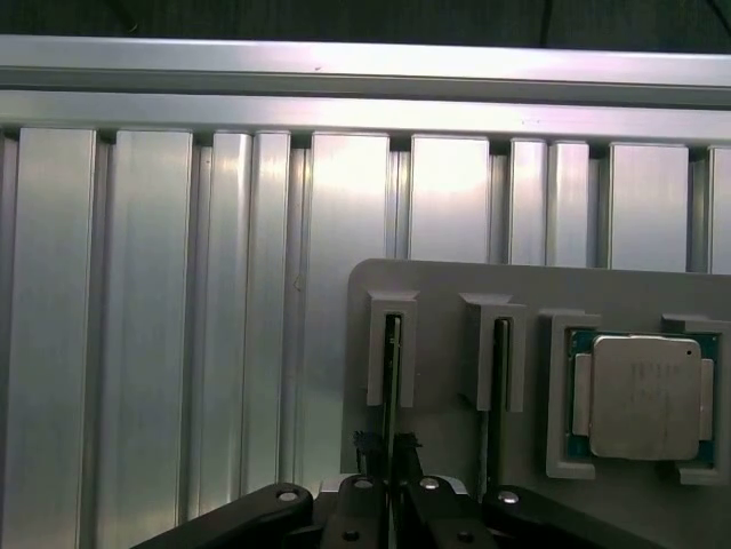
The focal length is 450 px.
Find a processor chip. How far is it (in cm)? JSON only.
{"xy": [645, 395], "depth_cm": 15.4}
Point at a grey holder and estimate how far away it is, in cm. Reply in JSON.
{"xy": [446, 281], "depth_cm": 17.1}
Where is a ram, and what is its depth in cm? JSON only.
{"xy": [391, 366], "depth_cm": 14.8}
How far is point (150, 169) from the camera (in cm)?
18.0
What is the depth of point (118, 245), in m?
0.18
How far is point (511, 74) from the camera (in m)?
0.18
